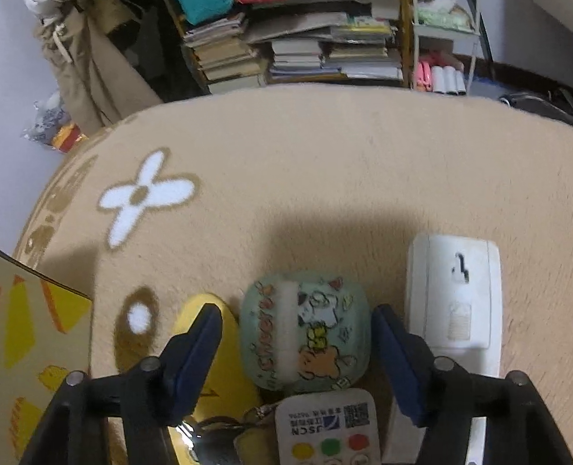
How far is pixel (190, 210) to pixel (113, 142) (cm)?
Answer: 20.2 cm
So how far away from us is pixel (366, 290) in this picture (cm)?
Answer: 12.9 cm
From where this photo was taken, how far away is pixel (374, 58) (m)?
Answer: 0.703 m
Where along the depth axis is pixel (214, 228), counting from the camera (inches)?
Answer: 6.5 in
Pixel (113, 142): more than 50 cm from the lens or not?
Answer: No
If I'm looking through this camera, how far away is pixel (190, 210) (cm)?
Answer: 17.7 cm
